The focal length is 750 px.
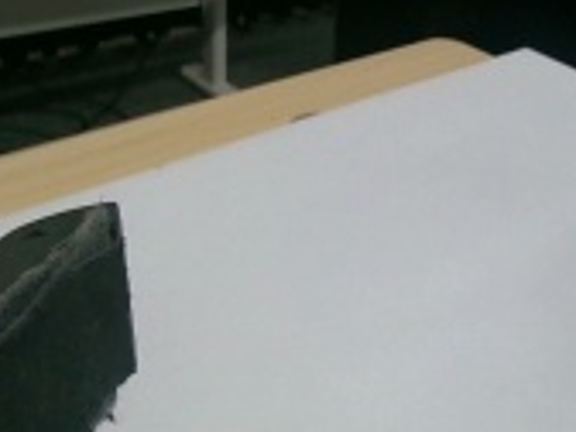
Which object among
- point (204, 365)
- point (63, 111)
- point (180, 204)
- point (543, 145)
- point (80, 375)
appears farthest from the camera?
point (63, 111)

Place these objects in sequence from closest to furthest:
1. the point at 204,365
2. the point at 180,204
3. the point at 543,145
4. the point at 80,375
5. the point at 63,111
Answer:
the point at 80,375
the point at 204,365
the point at 180,204
the point at 543,145
the point at 63,111

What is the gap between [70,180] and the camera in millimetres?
513

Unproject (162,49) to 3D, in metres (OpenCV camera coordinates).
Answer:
(-0.388, -0.535, 2.464)

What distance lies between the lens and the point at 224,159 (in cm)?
50.5

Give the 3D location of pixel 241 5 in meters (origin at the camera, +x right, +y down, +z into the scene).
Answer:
(-0.151, -0.729, 2.603)

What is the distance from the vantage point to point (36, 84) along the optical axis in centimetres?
223.2

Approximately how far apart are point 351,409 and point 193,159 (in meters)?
0.226

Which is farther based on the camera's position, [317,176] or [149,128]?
[149,128]

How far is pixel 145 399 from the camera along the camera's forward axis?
13.40 inches

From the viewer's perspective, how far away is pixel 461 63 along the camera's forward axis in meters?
0.711

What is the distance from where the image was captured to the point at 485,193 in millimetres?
480

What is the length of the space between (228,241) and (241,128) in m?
0.166

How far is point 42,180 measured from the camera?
514mm

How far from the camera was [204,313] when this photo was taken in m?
0.384

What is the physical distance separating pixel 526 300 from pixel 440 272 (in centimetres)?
5.0

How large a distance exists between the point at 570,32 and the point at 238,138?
0.743 metres

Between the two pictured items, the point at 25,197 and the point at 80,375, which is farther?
the point at 25,197

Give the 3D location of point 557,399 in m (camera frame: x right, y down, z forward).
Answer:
(0.128, 0.087, 0.341)

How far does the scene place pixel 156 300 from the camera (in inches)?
15.48

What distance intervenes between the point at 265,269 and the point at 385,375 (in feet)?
0.317

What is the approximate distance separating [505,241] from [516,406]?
0.420 ft

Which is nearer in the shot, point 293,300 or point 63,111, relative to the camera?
point 293,300
